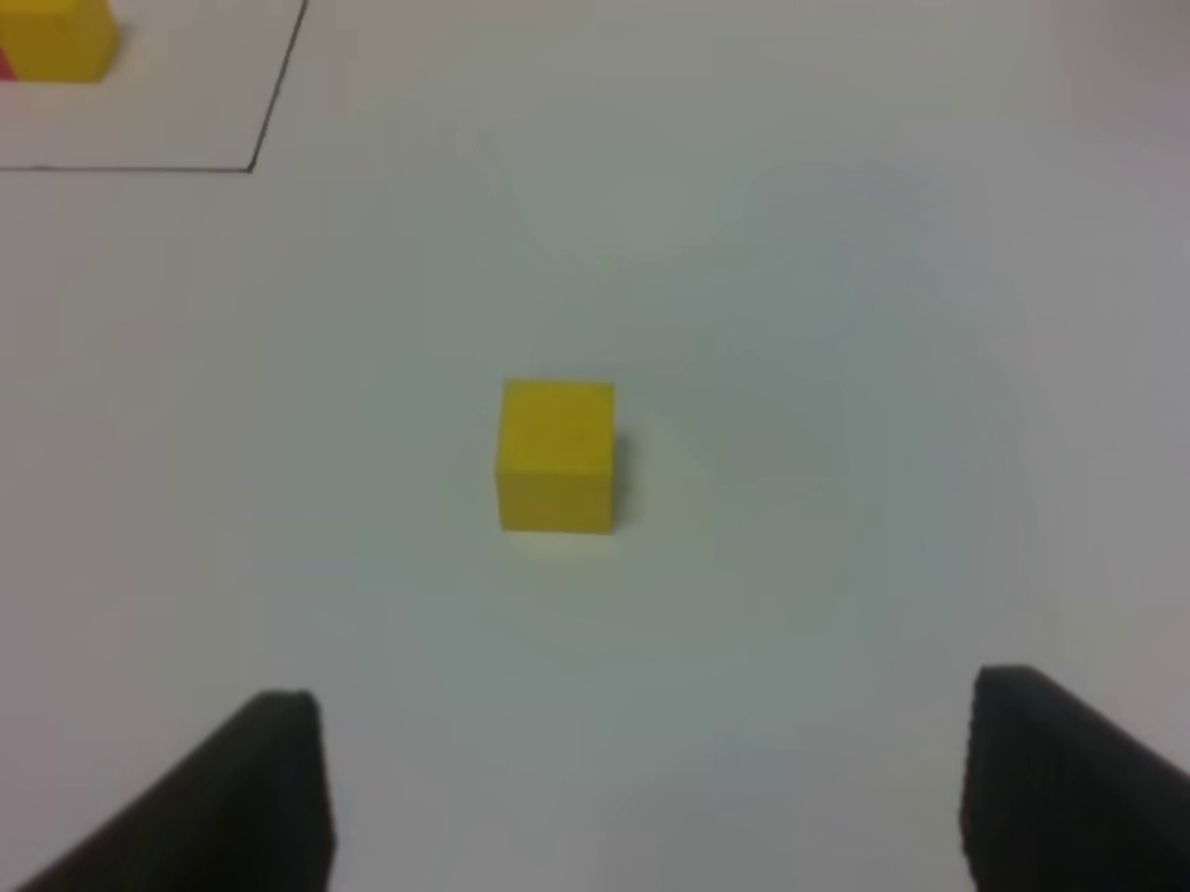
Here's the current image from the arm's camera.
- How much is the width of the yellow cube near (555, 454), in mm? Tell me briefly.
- The span of the yellow cube near (555, 454) from edge to edge is 39 millimetres.
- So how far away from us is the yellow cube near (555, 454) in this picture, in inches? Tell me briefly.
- The estimated depth of the yellow cube near (555, 454) from the camera is 15.1 inches.
